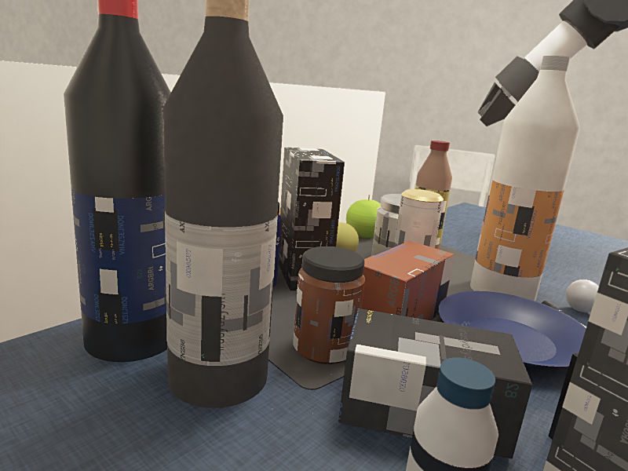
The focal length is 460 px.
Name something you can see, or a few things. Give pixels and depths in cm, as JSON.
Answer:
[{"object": "box", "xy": [308, 206], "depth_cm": 56.5}, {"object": "bottle", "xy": [456, 421], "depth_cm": 25.3}, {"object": "jar", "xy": [327, 303], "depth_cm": 42.1}]

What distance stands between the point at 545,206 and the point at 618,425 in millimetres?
392

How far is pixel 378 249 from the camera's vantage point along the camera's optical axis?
695mm

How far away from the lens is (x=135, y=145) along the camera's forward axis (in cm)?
37.1

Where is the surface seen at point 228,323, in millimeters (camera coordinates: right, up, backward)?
(-65, -68, -356)

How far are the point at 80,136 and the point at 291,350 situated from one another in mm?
272

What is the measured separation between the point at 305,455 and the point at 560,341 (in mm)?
334

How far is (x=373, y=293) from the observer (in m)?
0.49

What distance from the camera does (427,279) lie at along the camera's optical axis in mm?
507

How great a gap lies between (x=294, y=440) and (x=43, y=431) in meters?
0.18

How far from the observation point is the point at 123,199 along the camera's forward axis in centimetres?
38.0

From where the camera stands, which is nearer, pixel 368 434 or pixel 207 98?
pixel 207 98

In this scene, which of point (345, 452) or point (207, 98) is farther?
point (345, 452)

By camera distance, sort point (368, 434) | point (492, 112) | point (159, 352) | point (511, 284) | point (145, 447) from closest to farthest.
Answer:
point (145, 447)
point (368, 434)
point (159, 352)
point (511, 284)
point (492, 112)

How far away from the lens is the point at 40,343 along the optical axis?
0.44 metres

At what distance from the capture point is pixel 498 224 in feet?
1.97

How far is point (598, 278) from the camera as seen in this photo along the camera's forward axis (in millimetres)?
743

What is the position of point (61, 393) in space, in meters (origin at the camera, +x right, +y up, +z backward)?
(-0.206, -0.129, -0.379)
